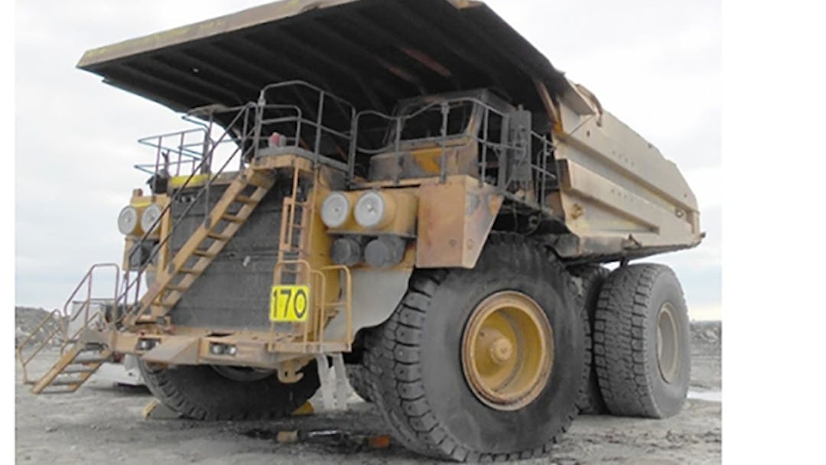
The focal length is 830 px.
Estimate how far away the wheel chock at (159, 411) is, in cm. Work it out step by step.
Endpoints: (142, 412), (179, 414)
Real span ≈ 34.2 cm
Span in pixels = √((179 - 142)² + (414 - 412)²) = 37 px
Depth = focal length × real span / span in pixels = 830 × 34.2 / 37 = 767.2 cm
